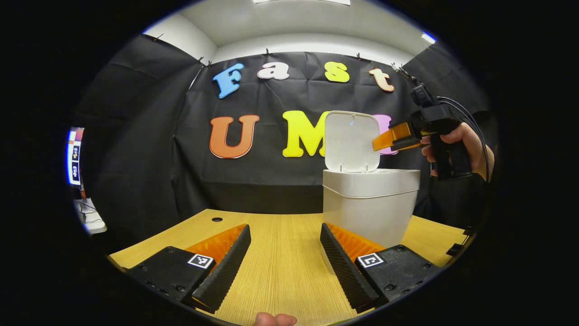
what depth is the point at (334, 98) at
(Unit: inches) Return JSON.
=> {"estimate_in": 28.4}
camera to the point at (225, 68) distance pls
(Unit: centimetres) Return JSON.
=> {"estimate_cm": 70.1}
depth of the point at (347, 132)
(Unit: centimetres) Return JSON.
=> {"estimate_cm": 36.2}
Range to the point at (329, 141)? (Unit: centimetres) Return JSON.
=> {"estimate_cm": 36.9}
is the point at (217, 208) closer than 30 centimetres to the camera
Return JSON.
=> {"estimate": false}
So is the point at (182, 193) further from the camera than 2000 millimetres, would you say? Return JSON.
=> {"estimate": false}
